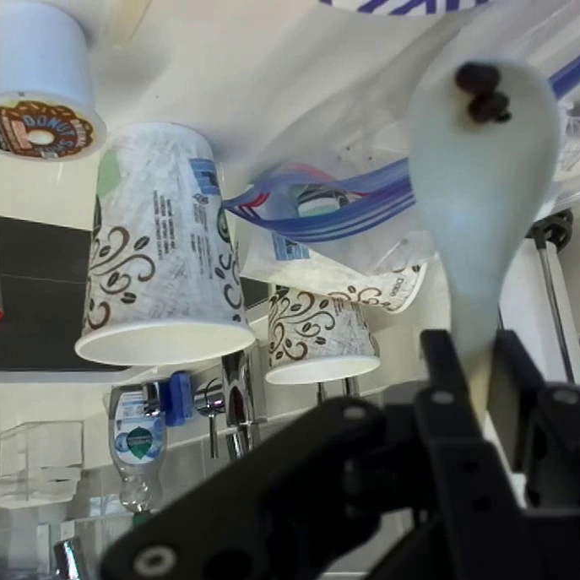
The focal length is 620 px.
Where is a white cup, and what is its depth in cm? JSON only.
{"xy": [167, 241], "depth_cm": 30.0}
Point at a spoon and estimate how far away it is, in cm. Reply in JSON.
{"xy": [489, 185], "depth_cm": 15.0}
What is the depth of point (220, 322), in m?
0.296
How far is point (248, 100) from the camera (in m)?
0.318
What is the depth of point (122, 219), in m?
0.303
